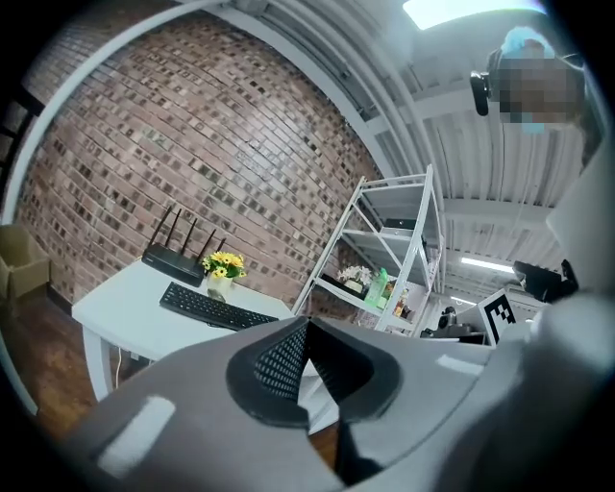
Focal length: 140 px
Tell which is farther away: the spot at (255, 264) or the spot at (405, 199). spot at (405, 199)
What distance is the spot at (314, 202) from the camera at in centimeters? Leave out the unit. 102.1
Do you think the spot at (273, 255) or the spot at (293, 327) is closer to the camera? spot at (293, 327)
Can you tell how far the spot at (257, 238) is from the camera in centimeters? Leave out the unit. 83.3
